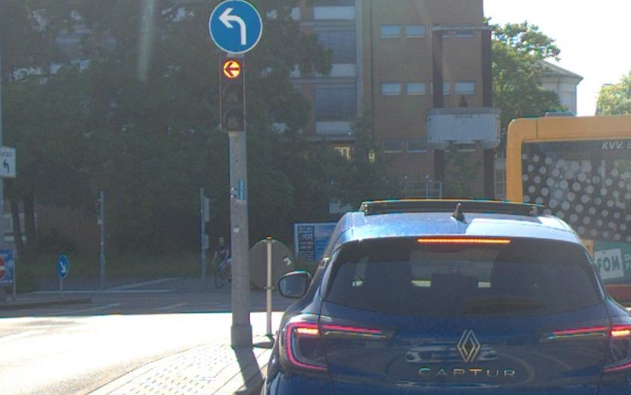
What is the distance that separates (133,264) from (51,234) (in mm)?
14694

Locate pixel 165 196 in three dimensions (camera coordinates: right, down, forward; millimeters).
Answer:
(-6264, -66, 51954)

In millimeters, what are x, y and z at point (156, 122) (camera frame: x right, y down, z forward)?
(-6890, -3114, 53786)

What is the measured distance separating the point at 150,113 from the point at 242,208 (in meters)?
6.49

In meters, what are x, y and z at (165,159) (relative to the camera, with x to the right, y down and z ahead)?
(-6.23, -1.53, 51.68)

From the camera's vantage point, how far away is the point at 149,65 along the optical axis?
51041 millimetres

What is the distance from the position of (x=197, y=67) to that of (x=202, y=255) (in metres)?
7.73

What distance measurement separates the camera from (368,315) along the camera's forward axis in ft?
16.1

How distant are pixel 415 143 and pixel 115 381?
69.3 m

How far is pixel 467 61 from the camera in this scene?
260 feet

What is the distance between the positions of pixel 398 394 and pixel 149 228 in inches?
1910

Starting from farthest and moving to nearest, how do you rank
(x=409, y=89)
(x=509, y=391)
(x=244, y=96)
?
1. (x=409, y=89)
2. (x=244, y=96)
3. (x=509, y=391)

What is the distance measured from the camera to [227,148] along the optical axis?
52981 mm

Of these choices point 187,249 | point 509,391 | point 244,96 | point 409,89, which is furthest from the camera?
point 409,89

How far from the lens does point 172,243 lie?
57.8m

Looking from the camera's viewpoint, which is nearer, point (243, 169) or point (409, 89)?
point (243, 169)

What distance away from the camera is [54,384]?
39.2ft

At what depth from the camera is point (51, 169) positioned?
5225cm

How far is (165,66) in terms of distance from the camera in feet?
168

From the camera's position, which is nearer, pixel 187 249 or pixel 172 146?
pixel 172 146

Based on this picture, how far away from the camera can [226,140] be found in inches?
2089

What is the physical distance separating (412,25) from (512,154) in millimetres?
60994

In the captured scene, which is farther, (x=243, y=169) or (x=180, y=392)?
(x=243, y=169)
